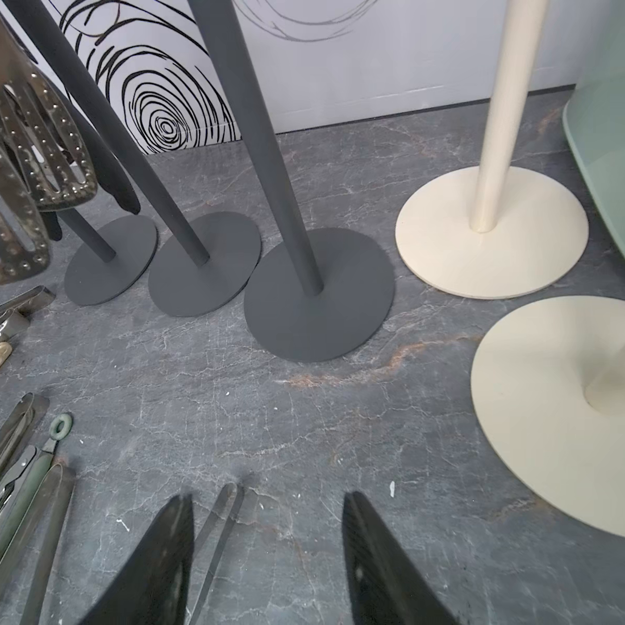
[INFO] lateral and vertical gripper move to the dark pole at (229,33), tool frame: 19 millimetres to the left, 124 millimetres up
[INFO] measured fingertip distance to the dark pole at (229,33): 189 millimetres
